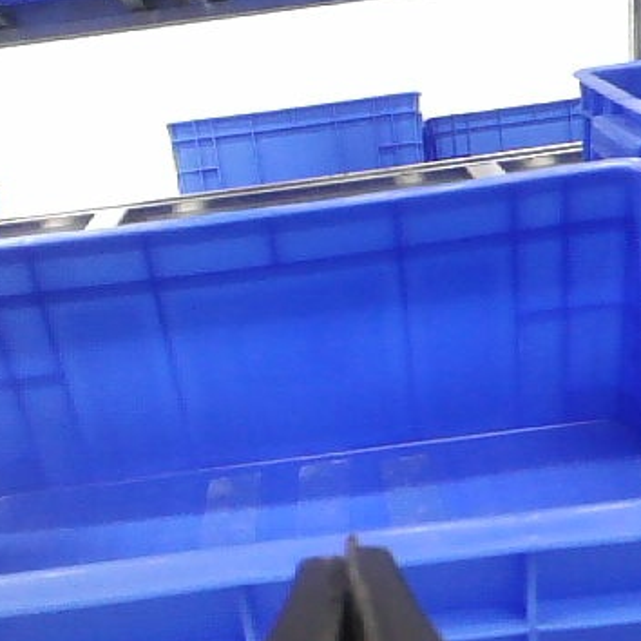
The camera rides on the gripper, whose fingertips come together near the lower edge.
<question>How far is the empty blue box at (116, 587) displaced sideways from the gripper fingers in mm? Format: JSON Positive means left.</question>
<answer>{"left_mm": 53}</answer>
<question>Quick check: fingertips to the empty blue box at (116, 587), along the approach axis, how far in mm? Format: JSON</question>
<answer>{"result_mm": 80}</answer>
